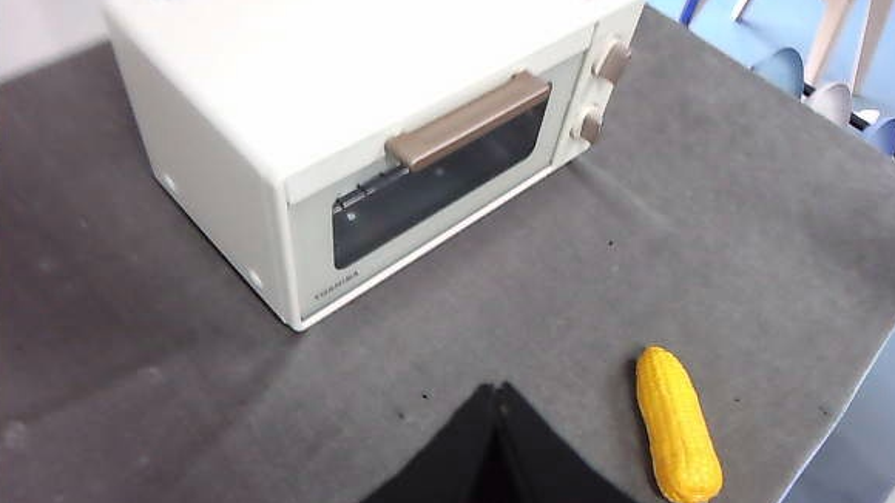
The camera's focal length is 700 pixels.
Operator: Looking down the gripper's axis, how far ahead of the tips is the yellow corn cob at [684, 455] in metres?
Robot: To be level with the yellow corn cob at [684, 455], the gripper must still advance 0.329 m.
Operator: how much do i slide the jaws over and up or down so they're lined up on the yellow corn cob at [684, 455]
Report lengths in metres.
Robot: Lining the jaws up with the yellow corn cob at [684, 455] requires a translation of 0.138 m right and 0.241 m down.
